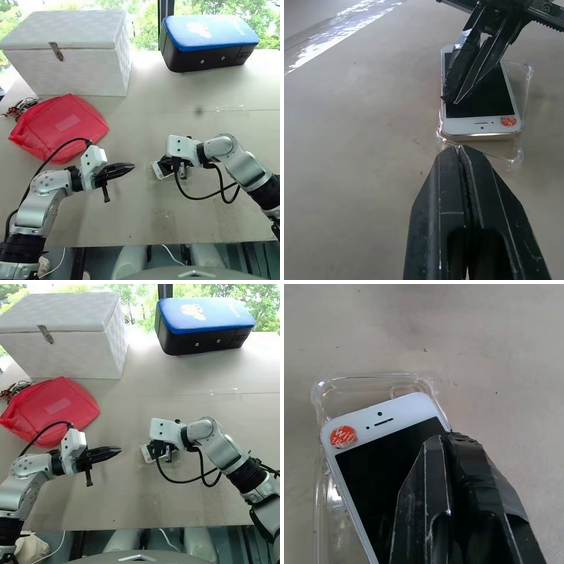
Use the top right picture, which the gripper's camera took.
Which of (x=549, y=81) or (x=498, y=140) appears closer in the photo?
(x=498, y=140)

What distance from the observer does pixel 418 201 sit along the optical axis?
0.069 metres

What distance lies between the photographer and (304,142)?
0.167 metres

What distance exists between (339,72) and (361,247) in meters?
0.166

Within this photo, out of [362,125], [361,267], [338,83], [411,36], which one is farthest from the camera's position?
[411,36]

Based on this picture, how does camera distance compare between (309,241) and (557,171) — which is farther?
(557,171)

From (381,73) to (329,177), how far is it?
116 mm

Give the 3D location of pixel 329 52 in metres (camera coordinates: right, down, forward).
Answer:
(-0.101, -0.094, 0.249)

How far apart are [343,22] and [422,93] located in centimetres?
17.7

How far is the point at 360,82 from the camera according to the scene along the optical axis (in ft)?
0.698

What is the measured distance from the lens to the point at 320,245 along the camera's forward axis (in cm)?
12.0

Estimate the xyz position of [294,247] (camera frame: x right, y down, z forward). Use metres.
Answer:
(-0.066, 0.055, 0.119)

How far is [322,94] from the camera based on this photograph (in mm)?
202

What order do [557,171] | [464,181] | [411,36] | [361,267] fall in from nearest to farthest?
[464,181]
[361,267]
[557,171]
[411,36]

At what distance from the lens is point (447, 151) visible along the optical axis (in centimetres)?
8.8

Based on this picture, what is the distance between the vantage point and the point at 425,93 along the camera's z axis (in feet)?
0.662

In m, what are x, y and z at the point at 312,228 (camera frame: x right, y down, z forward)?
(-0.060, 0.048, 0.126)

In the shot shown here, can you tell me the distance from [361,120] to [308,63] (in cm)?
10.6

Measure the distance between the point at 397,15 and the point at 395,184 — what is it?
0.855 ft

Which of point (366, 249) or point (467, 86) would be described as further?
point (467, 86)

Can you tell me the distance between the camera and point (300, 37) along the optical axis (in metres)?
0.270

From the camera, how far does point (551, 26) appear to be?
0.509 ft

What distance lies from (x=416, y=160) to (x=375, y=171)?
28mm
